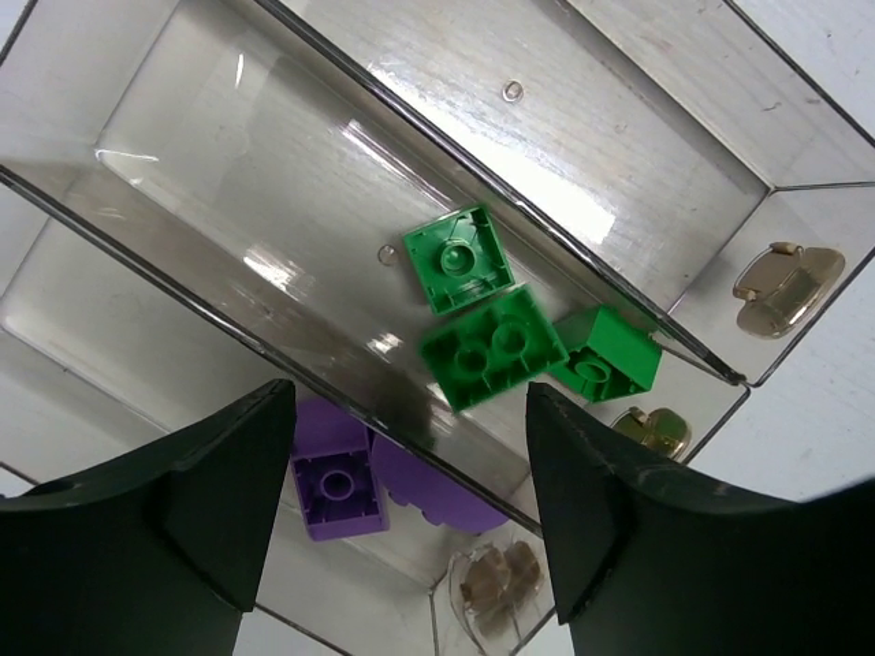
> After a 180-degree roll of the camera about its lens axis, is the small green plastic brick seen at x=496, y=347 pictured to the right or left of the small purple plastic lego brick seen at x=338, y=488?
Left.
> If you packed items into a bag while scanning the picture left to right, would the small green plastic brick seen at x=496, y=347 go in after the small purple plastic lego brick seen at x=338, y=488?
Yes.
